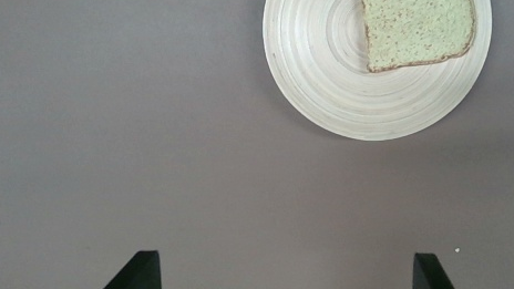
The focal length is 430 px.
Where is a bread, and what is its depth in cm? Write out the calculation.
Pixel: (419, 22)
Opposite edges: (364, 29), (474, 17)
Size in pixels = √((474 - 364)² + (29 - 17)²) = 111 px
Physical size ≈ 14.2 cm
Distance from the camera = focal length · physical size / size in pixels = 430 · 14.2 / 111 = 55.0 cm
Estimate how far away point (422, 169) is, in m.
0.639
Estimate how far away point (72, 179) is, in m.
0.660
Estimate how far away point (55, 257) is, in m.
0.683
